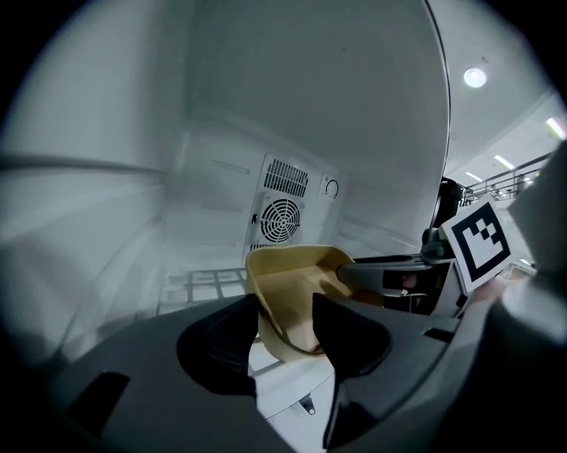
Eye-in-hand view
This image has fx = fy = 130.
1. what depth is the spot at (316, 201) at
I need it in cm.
about 28.0 cm
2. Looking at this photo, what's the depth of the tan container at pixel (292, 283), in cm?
about 13.8 cm
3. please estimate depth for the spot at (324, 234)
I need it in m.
about 0.334 m
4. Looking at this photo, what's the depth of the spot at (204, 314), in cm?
about 5.6 cm
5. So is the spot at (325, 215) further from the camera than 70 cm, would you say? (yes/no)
no
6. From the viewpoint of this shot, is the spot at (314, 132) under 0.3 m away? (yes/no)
yes
